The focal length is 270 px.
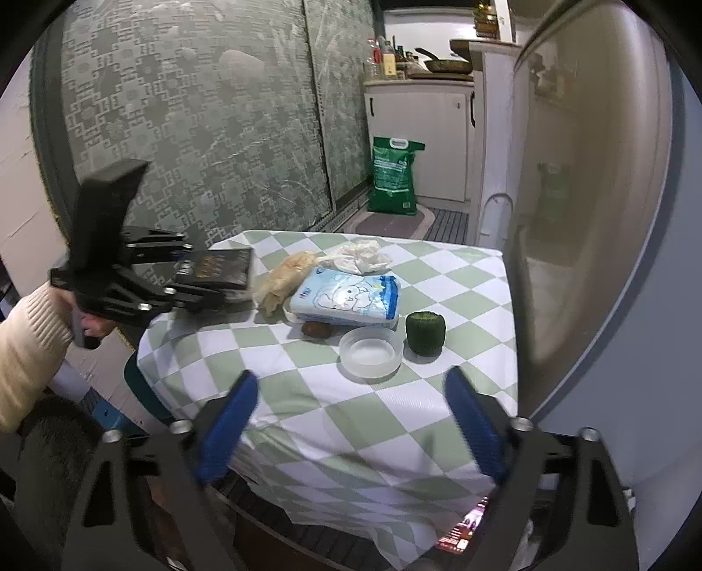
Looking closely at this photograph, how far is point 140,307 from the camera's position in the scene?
148 millimetres

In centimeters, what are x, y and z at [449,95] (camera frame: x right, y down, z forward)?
(47.6, -96.1, 96.5)

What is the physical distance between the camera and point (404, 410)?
0.135 meters

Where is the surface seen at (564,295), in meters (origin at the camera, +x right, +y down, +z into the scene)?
(0.122, 0.000, 0.118)

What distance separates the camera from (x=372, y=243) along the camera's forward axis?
0.239m

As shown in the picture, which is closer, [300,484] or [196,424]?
[196,424]

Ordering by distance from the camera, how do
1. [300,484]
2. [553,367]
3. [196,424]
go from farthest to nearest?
[300,484] > [553,367] > [196,424]

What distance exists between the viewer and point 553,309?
0.435 ft

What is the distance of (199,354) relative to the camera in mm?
179

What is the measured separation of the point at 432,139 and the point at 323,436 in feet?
4.634

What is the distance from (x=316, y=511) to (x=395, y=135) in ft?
4.902

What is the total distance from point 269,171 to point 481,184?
0.630 meters

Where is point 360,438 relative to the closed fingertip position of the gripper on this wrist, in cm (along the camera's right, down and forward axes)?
(0.4, 4.0, 0.2)

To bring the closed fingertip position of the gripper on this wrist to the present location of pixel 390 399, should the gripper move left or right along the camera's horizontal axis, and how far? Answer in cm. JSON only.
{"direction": "right", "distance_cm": 2.1}

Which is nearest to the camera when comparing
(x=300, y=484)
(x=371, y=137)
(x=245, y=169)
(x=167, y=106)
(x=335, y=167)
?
(x=300, y=484)

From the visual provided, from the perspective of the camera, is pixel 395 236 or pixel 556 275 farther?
pixel 395 236

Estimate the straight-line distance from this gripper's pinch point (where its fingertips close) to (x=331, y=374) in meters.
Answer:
0.032

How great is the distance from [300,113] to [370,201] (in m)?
0.686

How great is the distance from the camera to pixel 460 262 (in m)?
0.232

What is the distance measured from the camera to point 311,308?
183 millimetres

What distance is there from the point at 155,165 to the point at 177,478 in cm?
64.1

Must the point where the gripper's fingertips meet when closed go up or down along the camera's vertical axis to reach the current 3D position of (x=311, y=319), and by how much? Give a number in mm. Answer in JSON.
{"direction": "up", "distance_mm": 20}

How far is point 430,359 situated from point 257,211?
76.6 centimetres

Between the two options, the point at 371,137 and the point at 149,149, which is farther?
the point at 371,137

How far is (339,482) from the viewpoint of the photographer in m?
0.134

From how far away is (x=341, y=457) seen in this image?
131 millimetres

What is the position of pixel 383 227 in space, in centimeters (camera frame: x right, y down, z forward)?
(15.8, -33.2, 126.6)
